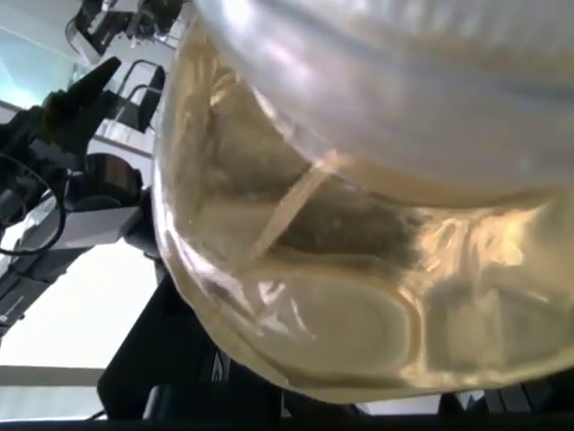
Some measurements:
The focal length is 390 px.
Q: What's the camera depth reading for the spot at pixel 23,295? Roughly is fine.
A: 50 centimeters
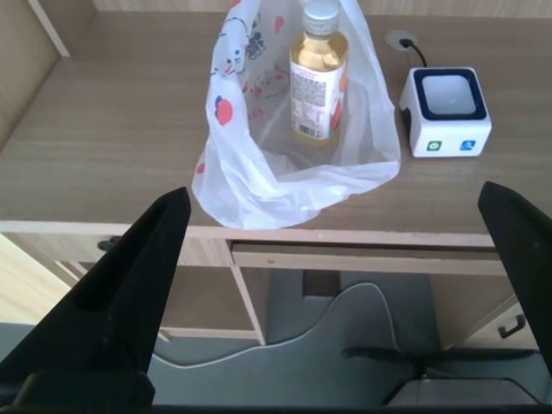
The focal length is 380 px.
Q: What's the camera depth reading for the spot at pixel 412,212? Roughly is fine.
A: 47 centimeters
